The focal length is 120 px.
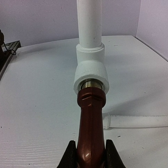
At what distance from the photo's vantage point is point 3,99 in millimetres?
316

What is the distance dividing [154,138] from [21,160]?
0.918ft

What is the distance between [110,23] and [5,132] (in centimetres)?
72.1

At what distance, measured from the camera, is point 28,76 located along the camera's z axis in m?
0.40

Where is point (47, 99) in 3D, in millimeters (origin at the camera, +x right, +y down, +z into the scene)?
(-97, 42, 310)

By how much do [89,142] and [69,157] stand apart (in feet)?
0.06

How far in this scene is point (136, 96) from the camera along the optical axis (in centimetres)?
30.8

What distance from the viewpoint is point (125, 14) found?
2.047ft

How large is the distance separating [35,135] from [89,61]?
0.20m

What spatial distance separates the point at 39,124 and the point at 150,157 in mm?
247

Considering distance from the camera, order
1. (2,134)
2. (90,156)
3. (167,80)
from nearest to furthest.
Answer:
1. (90,156)
2. (2,134)
3. (167,80)

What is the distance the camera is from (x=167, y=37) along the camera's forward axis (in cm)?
46.1

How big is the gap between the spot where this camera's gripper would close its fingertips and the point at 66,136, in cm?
15.5

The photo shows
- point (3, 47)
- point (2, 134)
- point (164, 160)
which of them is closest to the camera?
point (164, 160)

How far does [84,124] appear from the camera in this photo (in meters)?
0.09

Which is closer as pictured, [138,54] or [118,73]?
[118,73]

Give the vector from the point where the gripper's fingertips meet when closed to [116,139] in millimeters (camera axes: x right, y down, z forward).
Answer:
(57, 60, 127)

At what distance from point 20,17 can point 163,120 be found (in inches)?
29.63

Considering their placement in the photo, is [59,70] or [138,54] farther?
[138,54]

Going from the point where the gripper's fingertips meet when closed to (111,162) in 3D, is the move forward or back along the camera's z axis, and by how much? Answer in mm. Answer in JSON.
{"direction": "back", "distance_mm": 32}

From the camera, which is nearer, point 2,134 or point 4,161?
point 4,161

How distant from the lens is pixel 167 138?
202 mm

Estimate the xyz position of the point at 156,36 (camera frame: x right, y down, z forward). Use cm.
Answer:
(39.0, -25.9, 54.0)

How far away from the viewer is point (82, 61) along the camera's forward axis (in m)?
0.14

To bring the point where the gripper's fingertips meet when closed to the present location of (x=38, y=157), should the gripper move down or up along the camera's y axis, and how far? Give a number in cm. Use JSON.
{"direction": "down", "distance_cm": 9.1}

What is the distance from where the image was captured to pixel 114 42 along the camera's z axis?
0.60 m

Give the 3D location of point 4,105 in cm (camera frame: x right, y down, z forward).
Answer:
(-23.4, 6.1, 29.8)
